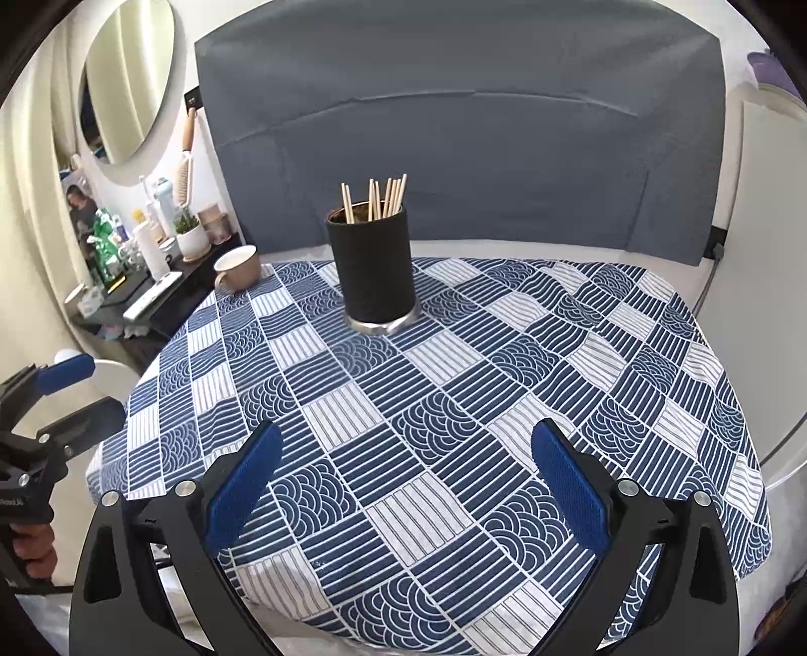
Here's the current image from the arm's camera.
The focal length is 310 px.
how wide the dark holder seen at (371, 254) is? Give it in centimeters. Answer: Approximately 9.8 centimeters.
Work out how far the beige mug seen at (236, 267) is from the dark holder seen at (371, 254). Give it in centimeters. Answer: Approximately 33.8 centimeters.
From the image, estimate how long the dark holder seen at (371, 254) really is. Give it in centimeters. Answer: Approximately 19.3 centimeters.
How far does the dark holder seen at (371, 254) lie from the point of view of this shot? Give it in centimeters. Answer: Approximately 36.9 centimeters.
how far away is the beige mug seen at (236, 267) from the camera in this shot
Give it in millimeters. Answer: Approximately 541 millimeters.
